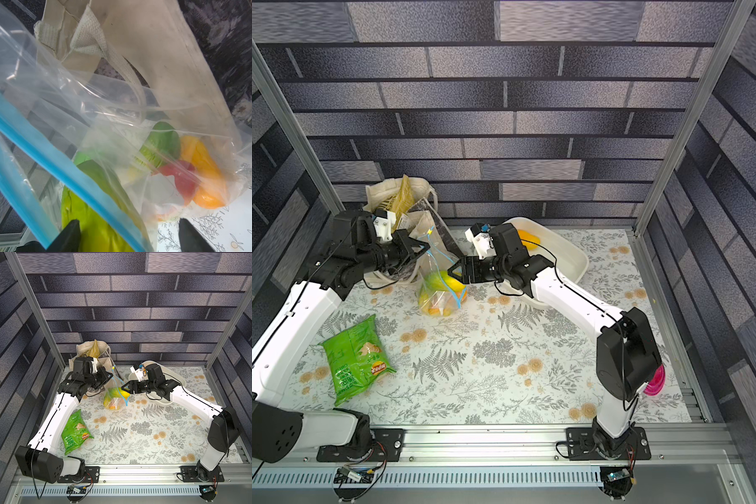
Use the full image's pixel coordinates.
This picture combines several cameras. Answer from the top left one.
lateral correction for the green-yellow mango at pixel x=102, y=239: Left.
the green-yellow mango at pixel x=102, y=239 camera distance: 8.2cm.
